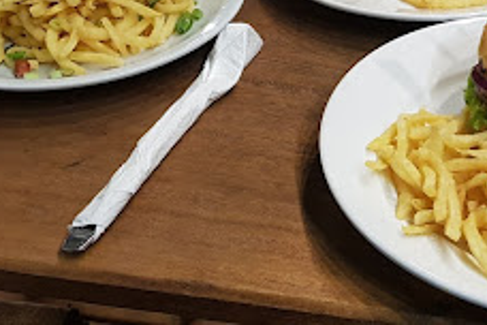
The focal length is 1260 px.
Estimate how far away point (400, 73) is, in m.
0.814
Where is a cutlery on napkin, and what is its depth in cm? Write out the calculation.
Location: (165, 133)
Opposite edges: (67, 251), (253, 28)
Span in pixels = sqrt((253 - 67)^2 + (251 - 28)^2) = 290 px
Physical span ≈ 17.8 cm
Distance = focal length * physical span / span in pixels = 1260 * 17.8 / 290 = 77.3 cm
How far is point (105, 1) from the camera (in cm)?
86.0
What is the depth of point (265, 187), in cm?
73.9
